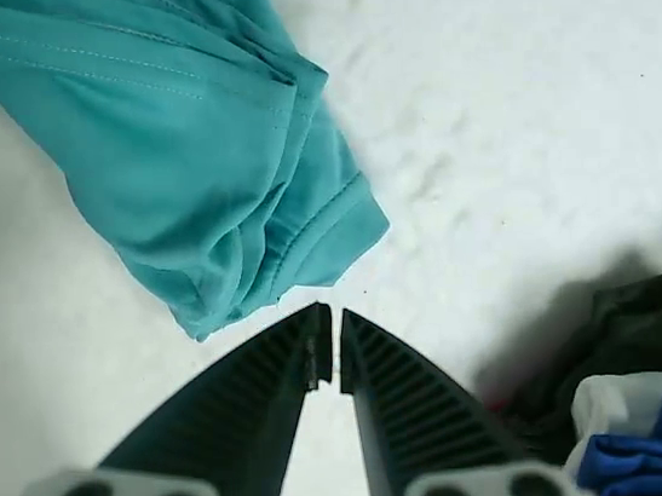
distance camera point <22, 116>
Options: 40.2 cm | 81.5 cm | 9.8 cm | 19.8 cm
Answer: 19.8 cm
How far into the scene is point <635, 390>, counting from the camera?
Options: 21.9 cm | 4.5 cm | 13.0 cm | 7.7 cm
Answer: 21.9 cm
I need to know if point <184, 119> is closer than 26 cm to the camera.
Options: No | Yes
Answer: Yes
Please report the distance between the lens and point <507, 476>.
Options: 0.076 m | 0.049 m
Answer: 0.076 m
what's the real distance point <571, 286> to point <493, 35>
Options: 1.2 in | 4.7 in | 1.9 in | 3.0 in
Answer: 4.7 in
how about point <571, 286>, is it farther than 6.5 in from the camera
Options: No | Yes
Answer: Yes
